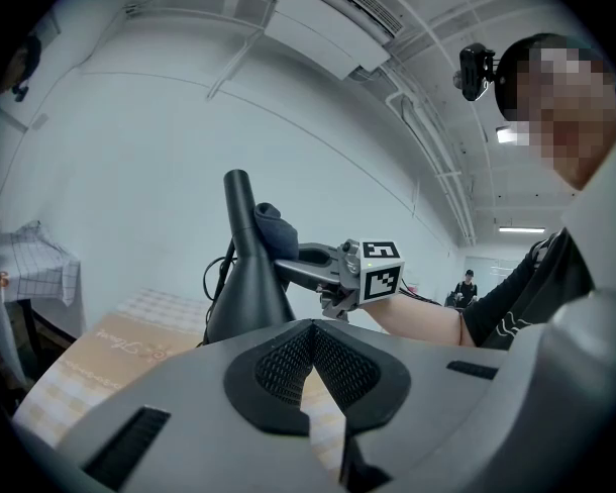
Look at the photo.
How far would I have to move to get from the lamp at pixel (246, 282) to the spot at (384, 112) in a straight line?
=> 2731 mm
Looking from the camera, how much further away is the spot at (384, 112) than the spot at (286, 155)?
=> 597 mm
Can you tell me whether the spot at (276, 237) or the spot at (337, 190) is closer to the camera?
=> The spot at (276, 237)
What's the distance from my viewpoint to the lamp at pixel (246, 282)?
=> 178 mm
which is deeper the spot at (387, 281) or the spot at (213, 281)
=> The spot at (213, 281)
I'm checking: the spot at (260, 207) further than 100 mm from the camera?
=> Yes
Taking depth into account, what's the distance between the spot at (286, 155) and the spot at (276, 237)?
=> 1082 mm
